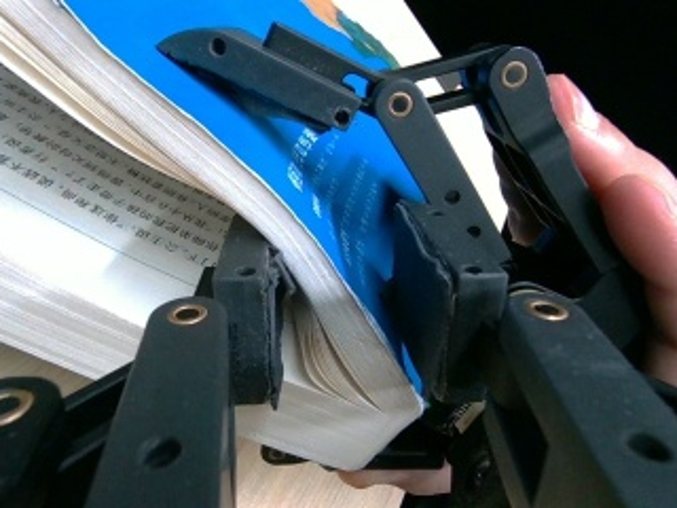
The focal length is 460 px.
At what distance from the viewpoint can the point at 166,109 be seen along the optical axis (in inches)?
3.35

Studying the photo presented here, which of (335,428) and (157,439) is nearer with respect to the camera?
(157,439)

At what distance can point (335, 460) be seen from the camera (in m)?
0.127

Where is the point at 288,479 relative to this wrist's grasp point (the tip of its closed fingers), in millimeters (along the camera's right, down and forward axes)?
(-22, 87, 69)

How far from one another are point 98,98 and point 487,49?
8.7 cm

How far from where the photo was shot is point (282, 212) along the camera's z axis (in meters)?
0.092

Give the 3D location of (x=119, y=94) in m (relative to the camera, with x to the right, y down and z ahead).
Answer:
(-0.041, -0.030, 0.084)

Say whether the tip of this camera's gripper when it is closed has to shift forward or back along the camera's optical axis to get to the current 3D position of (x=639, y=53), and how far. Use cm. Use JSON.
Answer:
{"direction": "forward", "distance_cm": 30.0}

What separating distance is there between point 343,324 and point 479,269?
34 millimetres

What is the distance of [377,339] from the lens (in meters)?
0.104

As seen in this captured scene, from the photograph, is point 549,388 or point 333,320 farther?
point 333,320

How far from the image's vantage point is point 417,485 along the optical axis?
0.477 ft

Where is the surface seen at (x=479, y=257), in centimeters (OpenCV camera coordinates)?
(2.5, 0.1, 8.3)

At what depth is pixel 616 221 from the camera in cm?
11.2

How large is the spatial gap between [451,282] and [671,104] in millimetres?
453

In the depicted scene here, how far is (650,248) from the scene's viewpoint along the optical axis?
109 mm

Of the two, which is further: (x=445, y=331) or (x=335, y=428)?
(x=335, y=428)

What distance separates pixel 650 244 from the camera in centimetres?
10.9

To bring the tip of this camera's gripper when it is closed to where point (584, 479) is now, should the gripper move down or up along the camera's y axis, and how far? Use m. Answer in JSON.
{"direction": "down", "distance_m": 0.023}

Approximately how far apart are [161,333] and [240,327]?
1.6cm

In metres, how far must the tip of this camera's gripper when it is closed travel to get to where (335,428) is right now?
0.041

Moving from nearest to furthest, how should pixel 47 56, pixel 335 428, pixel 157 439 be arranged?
pixel 157 439 < pixel 47 56 < pixel 335 428

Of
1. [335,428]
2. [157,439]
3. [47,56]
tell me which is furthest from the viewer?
[335,428]

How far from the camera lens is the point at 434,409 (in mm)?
119

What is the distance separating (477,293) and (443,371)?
0.057ft

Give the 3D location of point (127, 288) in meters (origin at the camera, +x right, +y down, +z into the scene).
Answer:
(-0.049, 0.008, 0.104)

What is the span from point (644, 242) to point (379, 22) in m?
0.304
